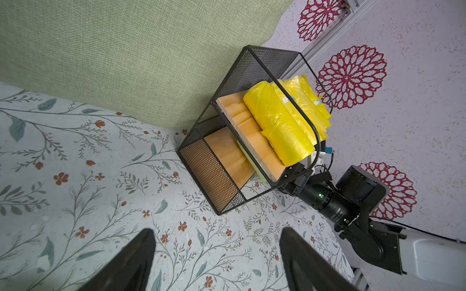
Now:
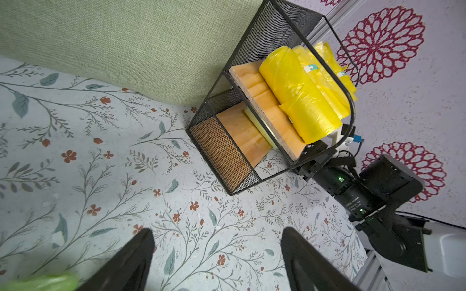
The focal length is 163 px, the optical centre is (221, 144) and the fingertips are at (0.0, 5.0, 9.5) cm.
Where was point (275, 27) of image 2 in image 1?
[255, 65]
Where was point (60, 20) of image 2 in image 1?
[65, 57]
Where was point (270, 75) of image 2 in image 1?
[252, 105]
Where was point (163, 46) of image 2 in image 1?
[157, 79]
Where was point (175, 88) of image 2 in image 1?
[167, 114]
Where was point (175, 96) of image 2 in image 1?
[167, 120]
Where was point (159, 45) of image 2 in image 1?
[153, 78]
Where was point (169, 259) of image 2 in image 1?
[156, 282]
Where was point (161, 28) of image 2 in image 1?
[156, 65]
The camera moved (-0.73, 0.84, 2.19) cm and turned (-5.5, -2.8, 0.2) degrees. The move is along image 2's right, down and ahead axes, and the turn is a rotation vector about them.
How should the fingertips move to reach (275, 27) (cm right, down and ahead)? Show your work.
In image 1: (255, 65)
Lens distortion: small
With the camera's turn undone = (255, 65) rotated by (5.5, 2.8, -0.2) degrees = (265, 43)
Disparity in y = 43 - 27 = 16 px
Pixels from centre = 43 - 144 = -101 px
Depth = (focal length * move down - pixels from centre * move ahead) / disparity = (163 * 0.84 - (-101) * 2.19) / 16 = (136.92 - (-221.19)) / 16 = 358.11 / 16 = 22.4 cm
Right of the camera ~ 7.4 cm
Down from the camera ~ -15.1 cm
Offset = (right, down, depth) - fingertips = (7.4, -15.1, 22.4) - (0.0, 5.0, 9.5) = (7.4, -20.1, 12.9) cm
If I closed now, would that point be between the fingertips? no
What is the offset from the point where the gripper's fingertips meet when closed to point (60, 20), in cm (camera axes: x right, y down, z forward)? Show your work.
In image 1: (65, 57)
Lens distortion: small
With the camera's turn undone = (65, 57) rotated by (5.5, 2.8, -0.2) degrees = (71, 41)
Disparity in y = 41 - 20 = 21 px
Pixels from centre = 41 - 144 = -103 px
Depth = (focal length * move down - pixels from centre * move ahead) / disparity = (163 * 0.84 - (-103) * 2.19) / 21 = (136.92 - (-225.57)) / 21 = 362.49 / 21 = 17.3 cm
Right of the camera ~ -17.2 cm
Down from the camera ~ -12.4 cm
Offset = (right, down, depth) - fingertips = (-17.2, -12.4, 17.3) - (0.0, 5.0, 9.5) = (-17.2, -17.4, 7.8) cm
If I closed now, would that point be between the fingertips? no
